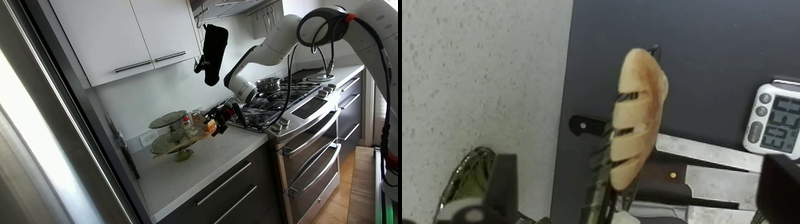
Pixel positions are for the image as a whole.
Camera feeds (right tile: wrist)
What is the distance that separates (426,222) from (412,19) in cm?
13.4

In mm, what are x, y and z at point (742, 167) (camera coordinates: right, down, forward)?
(162, 65, 543)

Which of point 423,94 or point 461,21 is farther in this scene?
point 461,21

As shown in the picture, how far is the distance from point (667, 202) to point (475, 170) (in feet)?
1.016

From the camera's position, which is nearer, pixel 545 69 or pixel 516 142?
pixel 516 142

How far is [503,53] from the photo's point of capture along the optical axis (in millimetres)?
352

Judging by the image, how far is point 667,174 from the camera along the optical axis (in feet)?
1.838

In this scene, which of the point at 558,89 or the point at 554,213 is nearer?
the point at 558,89

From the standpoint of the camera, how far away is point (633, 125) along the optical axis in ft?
0.566

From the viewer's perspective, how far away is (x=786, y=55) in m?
0.510

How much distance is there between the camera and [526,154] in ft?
1.535

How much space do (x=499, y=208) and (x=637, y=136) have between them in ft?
0.232

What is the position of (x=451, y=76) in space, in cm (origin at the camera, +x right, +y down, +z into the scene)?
(-9.5, -2.2, 27.7)

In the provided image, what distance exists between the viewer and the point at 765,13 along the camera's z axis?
19.78 inches

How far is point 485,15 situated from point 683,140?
12.59 inches

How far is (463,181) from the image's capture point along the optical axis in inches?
12.25

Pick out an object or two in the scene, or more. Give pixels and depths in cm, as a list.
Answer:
- wooden spoon (643, 115): 17.6 cm

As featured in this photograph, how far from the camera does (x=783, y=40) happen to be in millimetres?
507
